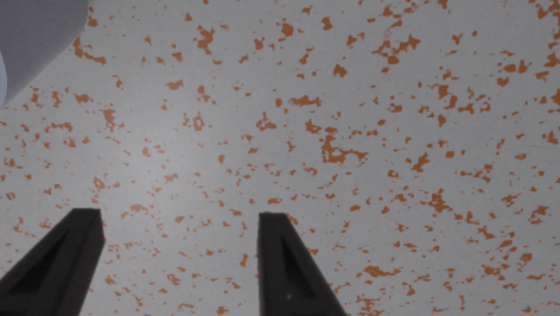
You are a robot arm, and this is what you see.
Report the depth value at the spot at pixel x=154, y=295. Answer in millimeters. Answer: Roughly 414 mm from the viewpoint.
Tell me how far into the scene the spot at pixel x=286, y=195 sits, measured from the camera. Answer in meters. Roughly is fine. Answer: Its depth is about 0.34 m.
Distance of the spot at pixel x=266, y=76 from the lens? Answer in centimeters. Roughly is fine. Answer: Around 29 cm.
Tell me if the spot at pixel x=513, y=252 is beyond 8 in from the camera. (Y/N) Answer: Y
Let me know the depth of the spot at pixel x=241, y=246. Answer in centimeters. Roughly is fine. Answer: Estimated at 37 cm.
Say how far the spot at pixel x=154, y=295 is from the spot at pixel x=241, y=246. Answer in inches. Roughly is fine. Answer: I'd say 4 in.
